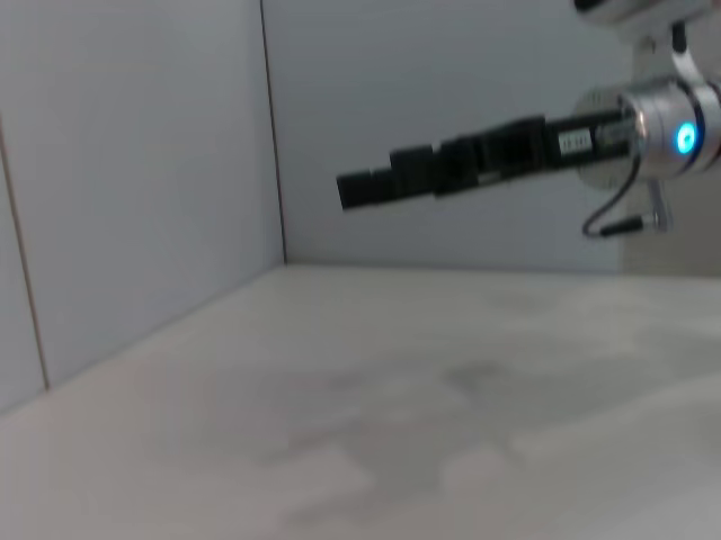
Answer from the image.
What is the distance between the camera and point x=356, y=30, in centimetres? roughly 73.6 centimetres
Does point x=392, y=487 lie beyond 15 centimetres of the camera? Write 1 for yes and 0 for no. 1
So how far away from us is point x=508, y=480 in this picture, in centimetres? roughly 36.7 centimetres
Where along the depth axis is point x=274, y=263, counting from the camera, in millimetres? roughly 815 millimetres
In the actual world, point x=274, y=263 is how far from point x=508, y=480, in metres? roughly 0.497 metres
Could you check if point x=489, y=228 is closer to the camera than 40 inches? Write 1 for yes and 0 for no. 1
